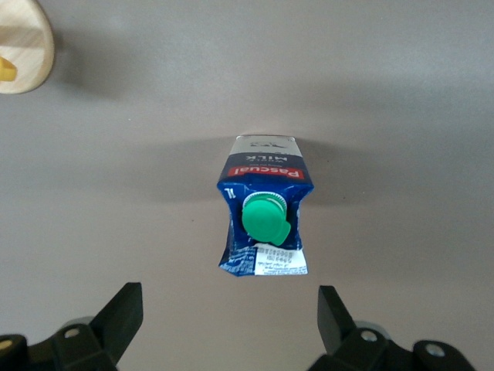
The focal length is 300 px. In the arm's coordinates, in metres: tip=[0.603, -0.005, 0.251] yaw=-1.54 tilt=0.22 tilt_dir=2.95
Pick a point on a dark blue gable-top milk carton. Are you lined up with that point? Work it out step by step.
Dark blue gable-top milk carton: pixel (265, 182)
Going straight down, the gripper lands at: (239, 250)
Error right in the picture ≈ 0.020 m
Error up in the picture ≈ 0.049 m
Picture right, in the arm's axes = (cos(yaw), sin(yaw)) = (cos(-1.54), sin(-1.54)) = (0.031, -1.000)
Picture up, in the arm's axes = (-sin(yaw), cos(yaw)) = (1.000, 0.031)
Move = error right * picture right + error up * picture up = 0.020 * (0.031, -1.000) + 0.049 * (1.000, 0.031) = (0.050, -0.018) m
Goal = tip + move = (0.603, -0.005) + (0.050, -0.018) = (0.653, -0.023) m
Length of the move = sqrt(0.050^2 + (-0.018)^2) = 0.053 m
Lined up (within 0.02 m)? 0.053 >= 0.02, so no
